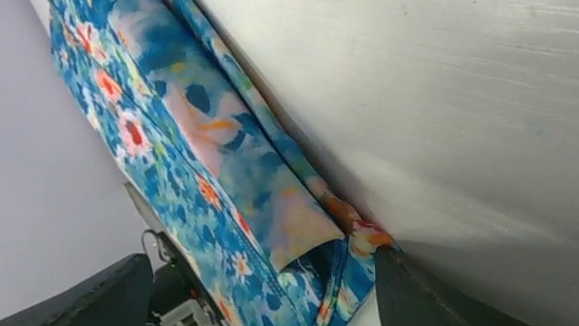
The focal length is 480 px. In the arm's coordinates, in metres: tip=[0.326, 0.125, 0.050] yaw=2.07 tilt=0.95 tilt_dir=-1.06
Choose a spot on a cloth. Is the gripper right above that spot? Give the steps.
Cloth: pixel (282, 252)
Where the gripper would land: (274, 253)
Gap right in the image: about 0.003 m
Gap up in the image: about 0.003 m
Image right, in the arm's axes = (cos(yaw), sin(yaw)) = (cos(2.07), sin(2.07)) = (-0.479, 0.878)
Image up, in the arm's axes = (-sin(yaw), cos(yaw)) = (-0.878, -0.479)
Move = gap right * image right + gap up * image up = 0.003 * (-0.479, 0.878) + 0.003 * (-0.878, -0.479) = (-0.004, 0.001) m
New position = tip + move = (0.326, 0.125) + (-0.004, 0.001) = (0.322, 0.126) m
Length of the move = sqrt((-0.004)^2 + 0.001^2) = 0.004 m
Lined up (within 0.02 m)? 0.004 < 0.02, so yes
